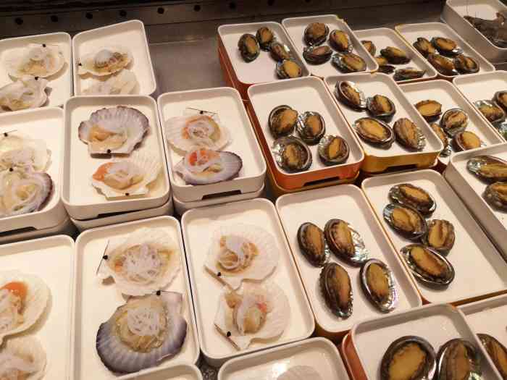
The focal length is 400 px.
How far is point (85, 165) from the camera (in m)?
0.594
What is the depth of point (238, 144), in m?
0.632
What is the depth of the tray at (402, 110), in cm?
72.3
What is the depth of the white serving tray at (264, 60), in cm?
82.9
